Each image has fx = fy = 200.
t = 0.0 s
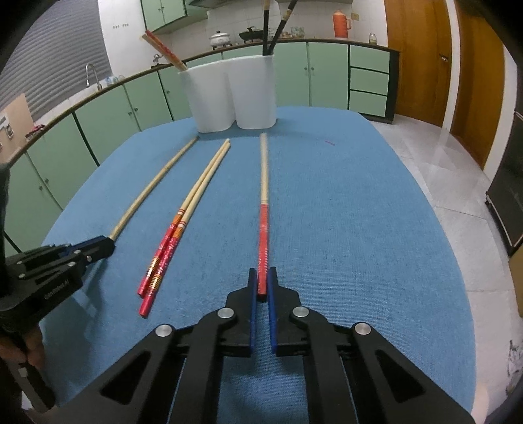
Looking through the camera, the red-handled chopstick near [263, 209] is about 6.6 inches away.
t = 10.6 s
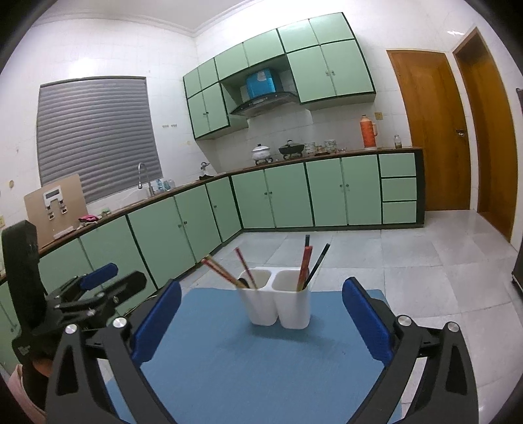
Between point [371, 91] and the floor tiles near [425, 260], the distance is 61.3 inches.
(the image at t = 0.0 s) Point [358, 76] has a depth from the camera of 49.9 inches.
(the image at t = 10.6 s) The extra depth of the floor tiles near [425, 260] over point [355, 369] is 33.8 inches.
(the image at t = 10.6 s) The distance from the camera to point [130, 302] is 48.5 inches.
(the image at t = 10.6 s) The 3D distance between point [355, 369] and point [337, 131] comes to 93.6 inches.
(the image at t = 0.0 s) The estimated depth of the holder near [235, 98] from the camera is 10.3 inches.
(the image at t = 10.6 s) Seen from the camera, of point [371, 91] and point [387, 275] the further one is point [371, 91].
